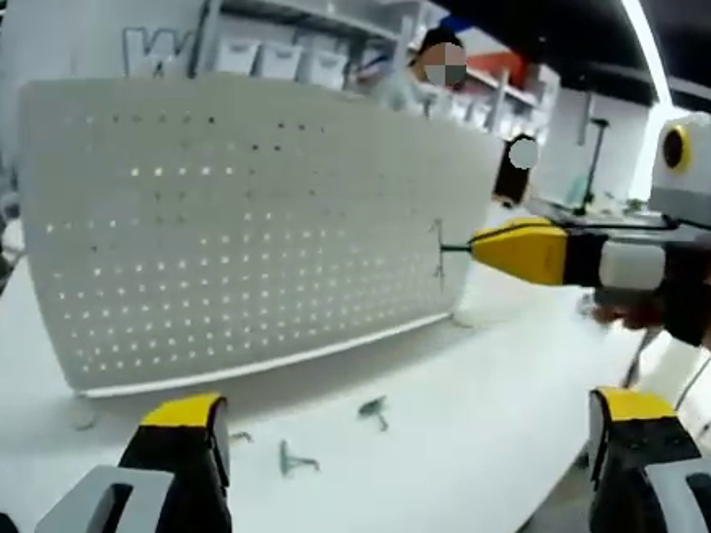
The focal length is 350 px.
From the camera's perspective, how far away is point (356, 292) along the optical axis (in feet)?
1.706

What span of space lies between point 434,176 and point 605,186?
551.7 centimetres

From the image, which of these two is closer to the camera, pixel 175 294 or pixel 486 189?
pixel 175 294

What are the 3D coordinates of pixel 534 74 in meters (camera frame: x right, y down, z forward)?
(2.448, -2.695, 3.843)

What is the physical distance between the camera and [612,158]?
420.2 cm

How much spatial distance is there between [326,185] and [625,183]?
572.0cm

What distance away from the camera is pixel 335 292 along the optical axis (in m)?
0.497

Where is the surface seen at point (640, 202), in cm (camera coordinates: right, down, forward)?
(336.4, -69.6, 305.4)

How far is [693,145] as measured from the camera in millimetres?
104

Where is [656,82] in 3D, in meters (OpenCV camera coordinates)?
(3.754, -2.295, 2.659)

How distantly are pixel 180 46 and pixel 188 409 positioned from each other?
2805 millimetres

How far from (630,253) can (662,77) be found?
4.771 metres

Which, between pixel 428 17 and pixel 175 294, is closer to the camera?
pixel 175 294

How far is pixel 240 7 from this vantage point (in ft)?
5.838

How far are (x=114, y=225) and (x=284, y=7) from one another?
227.8 centimetres

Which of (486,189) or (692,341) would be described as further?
(486,189)

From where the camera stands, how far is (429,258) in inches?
22.98

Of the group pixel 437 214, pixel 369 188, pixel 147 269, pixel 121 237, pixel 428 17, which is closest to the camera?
pixel 121 237

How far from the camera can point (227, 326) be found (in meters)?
0.420

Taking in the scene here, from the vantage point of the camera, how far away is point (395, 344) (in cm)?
58.4

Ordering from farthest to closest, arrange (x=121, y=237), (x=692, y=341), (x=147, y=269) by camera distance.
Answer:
(x=147, y=269) → (x=121, y=237) → (x=692, y=341)

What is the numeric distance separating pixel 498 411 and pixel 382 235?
31.6cm

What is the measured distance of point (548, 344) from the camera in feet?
2.061
